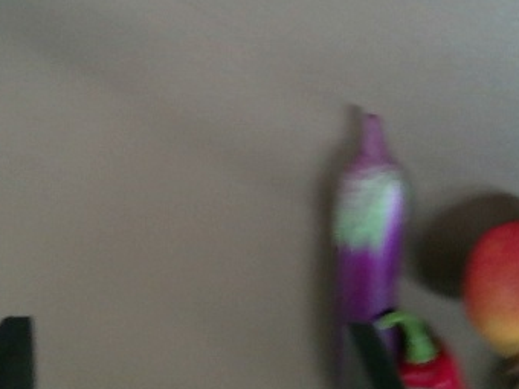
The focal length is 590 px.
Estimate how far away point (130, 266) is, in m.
0.39
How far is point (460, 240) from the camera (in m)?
0.37
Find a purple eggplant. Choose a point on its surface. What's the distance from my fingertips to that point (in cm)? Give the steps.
Where the fingertips would meet: pixel (189, 361), depth ≈ 16.4 cm
Purple eggplant: pixel (371, 196), depth ≈ 32.8 cm
Ahead = object depth - fingertip depth = 32.8 - 16.4 = 16.4 cm
Right of the fingertips ≈ 9.1 cm
Down from the fingertips ≈ -3.0 cm
Distance = √(ahead² + right² + down²) = √(16.4² + 9.1² + (-3.0)²) = 19.0 cm
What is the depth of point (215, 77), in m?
0.34
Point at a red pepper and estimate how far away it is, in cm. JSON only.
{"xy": [426, 366], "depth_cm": 36.6}
